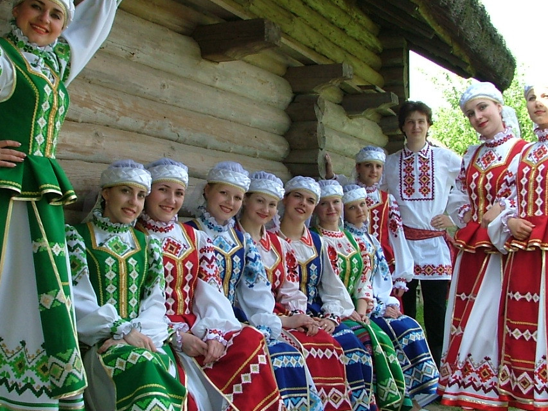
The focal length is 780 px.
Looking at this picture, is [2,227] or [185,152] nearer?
[2,227]

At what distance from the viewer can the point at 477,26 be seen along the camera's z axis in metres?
6.33

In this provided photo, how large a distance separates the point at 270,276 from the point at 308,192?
598 mm

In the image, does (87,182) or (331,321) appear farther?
(331,321)

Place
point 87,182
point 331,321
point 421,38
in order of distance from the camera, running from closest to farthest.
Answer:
1. point 87,182
2. point 331,321
3. point 421,38

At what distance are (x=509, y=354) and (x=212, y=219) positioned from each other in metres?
1.62

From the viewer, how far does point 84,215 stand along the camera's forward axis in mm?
3567

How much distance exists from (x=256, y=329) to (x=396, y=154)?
101 inches

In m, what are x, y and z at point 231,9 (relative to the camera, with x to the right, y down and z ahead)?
(-0.24, -1.09, 4.32)

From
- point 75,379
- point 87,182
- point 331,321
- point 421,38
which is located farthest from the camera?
point 421,38

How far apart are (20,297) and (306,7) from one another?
370cm

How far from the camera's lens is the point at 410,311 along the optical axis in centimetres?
577

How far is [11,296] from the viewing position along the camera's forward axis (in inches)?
104

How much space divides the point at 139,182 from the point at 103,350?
2.37 feet

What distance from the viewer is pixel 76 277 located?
311 centimetres

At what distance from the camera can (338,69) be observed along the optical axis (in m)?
5.22

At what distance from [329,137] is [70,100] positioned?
9.41ft

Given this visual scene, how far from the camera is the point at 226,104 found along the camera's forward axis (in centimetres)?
476

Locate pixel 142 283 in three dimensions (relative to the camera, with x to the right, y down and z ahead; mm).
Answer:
(-567, 336, 3343)

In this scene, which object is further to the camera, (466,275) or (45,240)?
(466,275)

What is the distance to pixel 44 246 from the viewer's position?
2.66 meters

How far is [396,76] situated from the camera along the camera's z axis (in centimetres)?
722

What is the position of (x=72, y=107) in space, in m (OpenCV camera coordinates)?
(-0.91, -0.45, 3.53)
